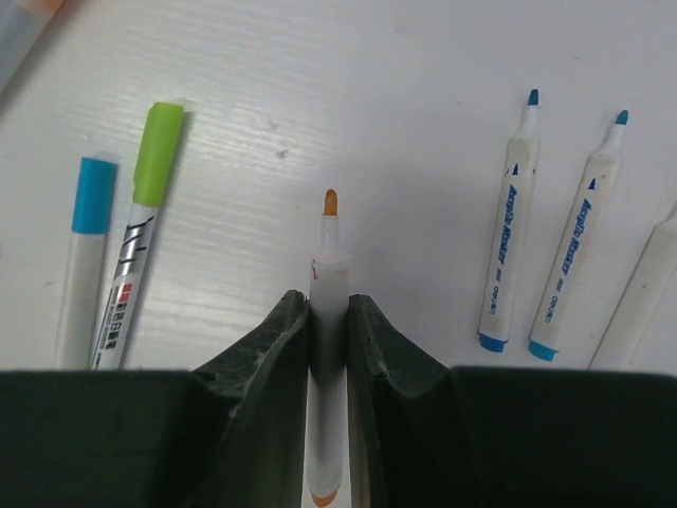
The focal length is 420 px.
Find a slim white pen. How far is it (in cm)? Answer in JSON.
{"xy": [603, 166], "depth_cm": 17.7}
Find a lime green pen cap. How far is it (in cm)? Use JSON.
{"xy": [163, 122], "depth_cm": 16.1}
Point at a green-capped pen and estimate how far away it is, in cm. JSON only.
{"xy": [153, 163], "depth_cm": 16.4}
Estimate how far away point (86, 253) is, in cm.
17.0
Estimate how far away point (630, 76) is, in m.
0.17
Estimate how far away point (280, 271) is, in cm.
18.1
